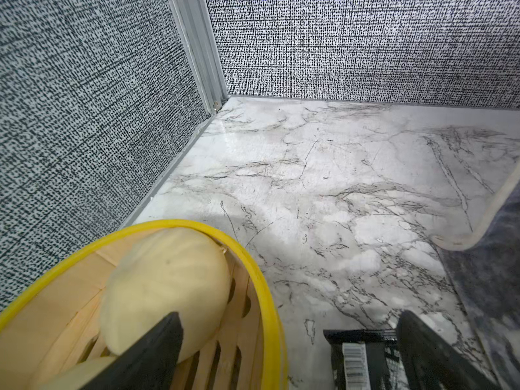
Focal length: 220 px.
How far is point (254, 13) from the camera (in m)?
0.358
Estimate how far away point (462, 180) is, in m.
0.235
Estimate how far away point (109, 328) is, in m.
0.117
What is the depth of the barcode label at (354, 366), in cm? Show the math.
Actual span ~ 1.4 cm
Opposite edges: (344, 367), (367, 365)
Apparent span = sqrt((367 - 344)**2 + (367 - 365)**2) = 23 px
Distance from the camera = focal length * actual span / apparent span = 220 * 1.4 / 23 = 13.4 cm
